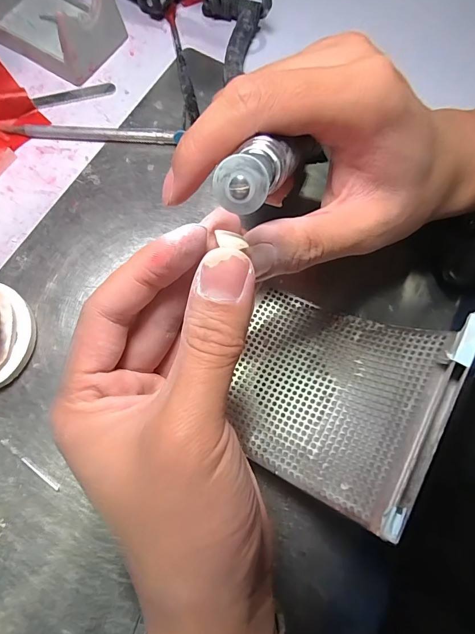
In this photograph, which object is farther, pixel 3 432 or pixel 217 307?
pixel 3 432

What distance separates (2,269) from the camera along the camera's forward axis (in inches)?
8.69

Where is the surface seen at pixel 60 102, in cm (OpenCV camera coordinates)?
(-13.6, -16.2, 26.4)

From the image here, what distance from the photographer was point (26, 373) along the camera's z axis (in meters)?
0.204

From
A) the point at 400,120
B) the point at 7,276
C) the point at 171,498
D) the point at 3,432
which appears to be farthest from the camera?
the point at 7,276

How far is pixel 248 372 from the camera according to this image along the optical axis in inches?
8.48

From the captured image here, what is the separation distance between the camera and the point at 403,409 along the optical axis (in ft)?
0.585

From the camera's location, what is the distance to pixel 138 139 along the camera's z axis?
258 millimetres

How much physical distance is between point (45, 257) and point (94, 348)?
0.141 meters

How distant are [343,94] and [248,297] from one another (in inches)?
2.81

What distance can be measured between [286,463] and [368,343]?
0.077 m

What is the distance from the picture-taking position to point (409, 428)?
171 millimetres

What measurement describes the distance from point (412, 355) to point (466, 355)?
0.104 ft

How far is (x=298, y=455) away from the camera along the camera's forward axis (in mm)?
189

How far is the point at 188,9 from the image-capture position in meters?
0.307

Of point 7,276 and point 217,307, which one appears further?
point 7,276

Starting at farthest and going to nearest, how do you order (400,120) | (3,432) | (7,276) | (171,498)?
(7,276), (3,432), (400,120), (171,498)

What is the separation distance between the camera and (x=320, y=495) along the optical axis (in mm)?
174

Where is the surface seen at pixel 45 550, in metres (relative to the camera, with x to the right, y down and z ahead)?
(-0.103, 0.125, 0.180)

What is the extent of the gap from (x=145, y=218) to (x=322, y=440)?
174 millimetres

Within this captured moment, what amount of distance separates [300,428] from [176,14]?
34.1 cm

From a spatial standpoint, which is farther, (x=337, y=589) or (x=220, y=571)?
(x=337, y=589)

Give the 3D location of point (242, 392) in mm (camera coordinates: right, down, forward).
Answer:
(1, 44, 211)
